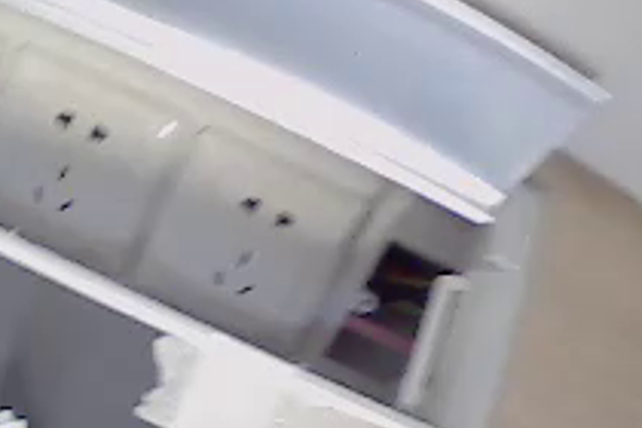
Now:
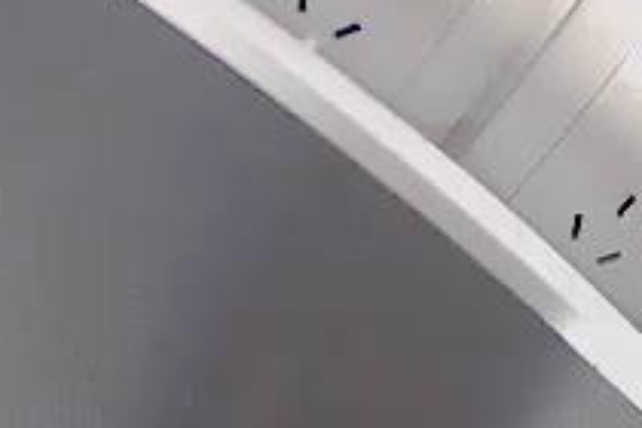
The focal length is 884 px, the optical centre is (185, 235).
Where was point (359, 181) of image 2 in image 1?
[35, 274]
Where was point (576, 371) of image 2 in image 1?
[127, 320]
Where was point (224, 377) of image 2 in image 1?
[6, 341]
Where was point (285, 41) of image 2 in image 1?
[4, 235]
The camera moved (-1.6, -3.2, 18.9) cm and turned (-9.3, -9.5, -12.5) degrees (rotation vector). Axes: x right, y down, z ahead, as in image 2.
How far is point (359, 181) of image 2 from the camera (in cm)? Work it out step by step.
Same point in image 1: (35, 274)
Lens distortion: small
With the camera's turn undone = (35, 274) rotated by (9.3, 9.5, 12.5) degrees = (192, 114)
Disparity in x = 192 - 359 = -167 px
Pixels from centre = 192 - 185 = 7 px
Depth = (focal length · move right - pixels from centre · move ahead) / disparity = (884 · (-1.6) - 7 · 18.9) / (-167) = (-1414.4 - 132.3) / (-167) = -1546.7 / (-167) = 9.3 cm
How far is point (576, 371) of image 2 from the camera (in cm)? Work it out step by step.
Same point in image 1: (127, 320)
Lens distortion: too large to triangulate
Estimated depth ≈ 8.4 cm
